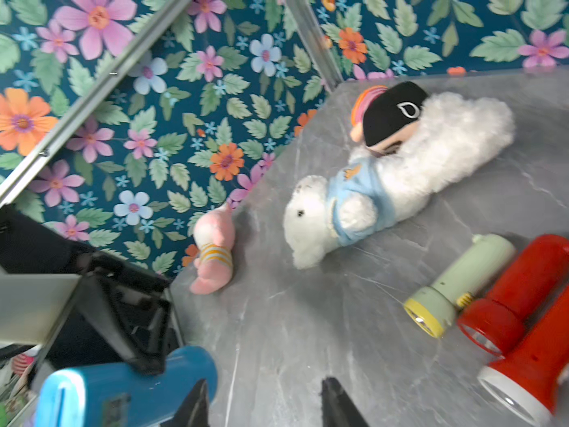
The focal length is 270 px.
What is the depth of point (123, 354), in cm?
16.5
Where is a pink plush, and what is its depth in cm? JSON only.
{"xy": [214, 229], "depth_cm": 58.4}
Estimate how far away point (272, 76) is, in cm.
72.4
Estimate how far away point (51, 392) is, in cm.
12.8
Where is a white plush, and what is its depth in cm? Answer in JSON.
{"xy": [465, 131], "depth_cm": 28.3}
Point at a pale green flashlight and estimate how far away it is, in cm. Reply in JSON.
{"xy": [433, 307], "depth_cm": 28.7}
